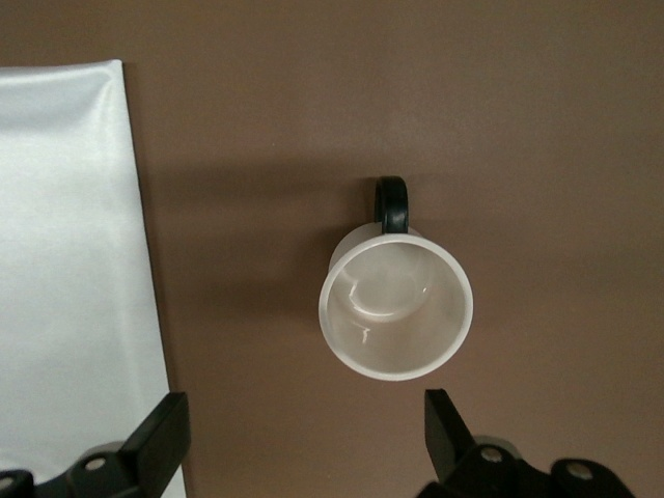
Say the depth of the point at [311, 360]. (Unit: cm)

35.2

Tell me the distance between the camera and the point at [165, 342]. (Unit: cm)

35.0

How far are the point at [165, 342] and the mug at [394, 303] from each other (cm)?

20.2

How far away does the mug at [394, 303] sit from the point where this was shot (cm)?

33.1

